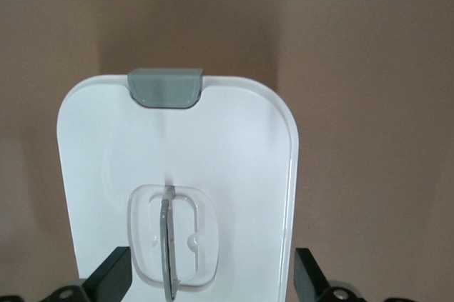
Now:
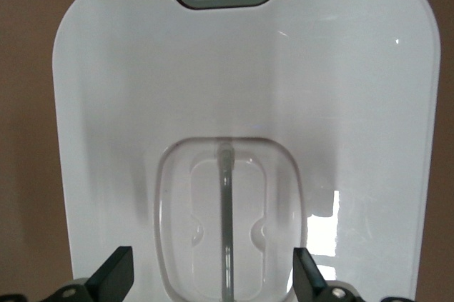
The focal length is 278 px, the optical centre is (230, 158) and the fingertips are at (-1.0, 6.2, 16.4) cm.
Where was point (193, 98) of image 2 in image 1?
[149, 161]
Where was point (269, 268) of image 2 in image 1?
[200, 262]
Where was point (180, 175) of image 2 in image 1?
[143, 205]
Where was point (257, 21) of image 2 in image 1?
[185, 118]
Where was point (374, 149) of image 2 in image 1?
[258, 198]
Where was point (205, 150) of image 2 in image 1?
[158, 191]
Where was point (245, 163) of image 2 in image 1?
[182, 201]
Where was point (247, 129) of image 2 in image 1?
[182, 182]
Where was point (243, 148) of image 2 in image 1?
[181, 191]
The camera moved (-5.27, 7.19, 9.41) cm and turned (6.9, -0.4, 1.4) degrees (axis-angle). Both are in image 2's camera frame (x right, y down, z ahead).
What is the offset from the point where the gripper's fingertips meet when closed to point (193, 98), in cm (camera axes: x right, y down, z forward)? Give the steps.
Match in image 1: (149, 161)
Lens distortion: small
With the camera's turn undone = (149, 161) rotated by (-6.9, 0.4, -1.4) degrees = (151, 197)
Shift in y = 197 − 98 = 99 px
Pixels from centre = 197 − 158 = 39 px
Depth = (focal length × move down − pixels from centre × move ahead) / shift = (278 × 7.19 − 39 × 9.41) / 99 = (1998.82 − 366.99) / 99 = 1631.83 / 99 = 16.5 cm
Right of the camera = (x − centre x) × depth / focal length = (193 − 230) × 16.5 / 278 = -2.2 cm
Down from the camera = (y − centre y) × depth / focal length = (98 − 158) × 16.5 / 278 = -3.6 cm
From the fingertips = (right, down, depth) − fingertips = (-2.2, -3.6, 16.5) − (-1.0, 6.2, 16.4) = (-1.2, -9.8, 0.1) cm
Is that point where the fingertips would close? no
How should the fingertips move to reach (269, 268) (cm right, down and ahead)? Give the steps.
Match in image 1: (200, 262)
Lens distortion: small
With the camera's turn undone = (200, 262) rotated by (-6.9, 0.4, -1.4) degrees = (203, 303)
Shift in x = 203 − 269 = -66 px
Pixels from centre = 203 − 230 = -27 px
Depth = (focal length × move right − pixels from centre × move ahead) / shift = (278 × (-5.27) − (-27) × 9.41) / (-66) = (-1465.06 − (-254.07)) / (-66) = -1210.99 / (-66) = 18.3 cm
Right of the camera = (x − centre x) × depth / focal length = (269 − 230) × 18.3 / 278 = 2.6 cm
Down from the camera = (y − centre y) × depth / focal length = (268 − 158) × 18.3 / 278 = 7.2 cm
From the fingertips = (right, down, depth) − fingertips = (2.6, 7.2, 18.3) − (-1.0, 6.2, 16.4) = (3.6, 1.0, 1.9) cm
Is that point where the fingertips would close? no
